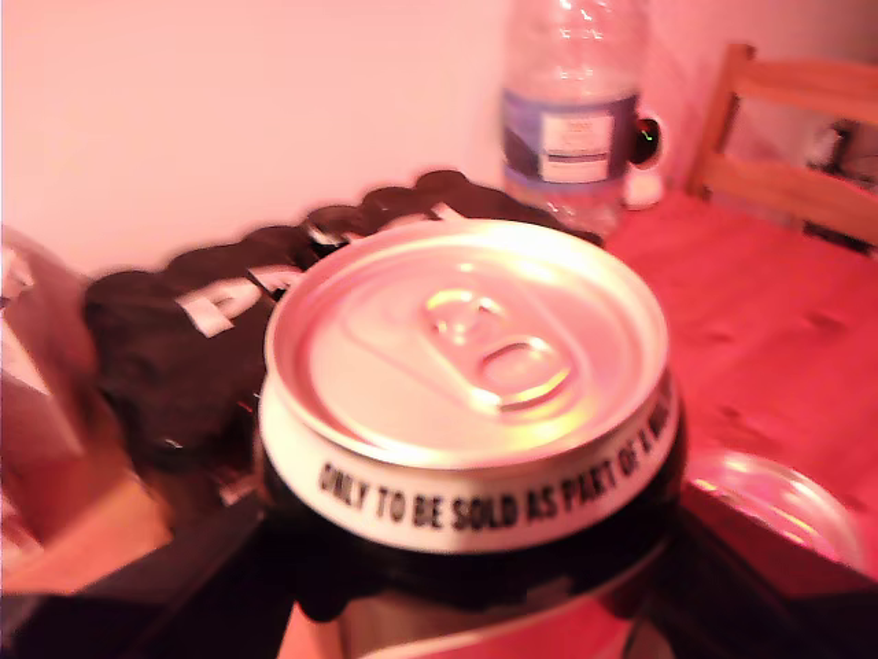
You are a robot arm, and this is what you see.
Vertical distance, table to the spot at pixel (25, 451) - 0.8 inches
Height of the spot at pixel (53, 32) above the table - 11.7 inches
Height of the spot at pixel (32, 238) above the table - 5.9 inches
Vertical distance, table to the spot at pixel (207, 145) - 7.5 inches
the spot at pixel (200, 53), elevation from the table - 10.4 inches
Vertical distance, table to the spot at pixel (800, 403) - 0.0 inches
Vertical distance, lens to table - 14.5 inches
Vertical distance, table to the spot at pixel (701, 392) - 0.0 inches
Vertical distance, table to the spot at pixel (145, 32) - 11.3 inches
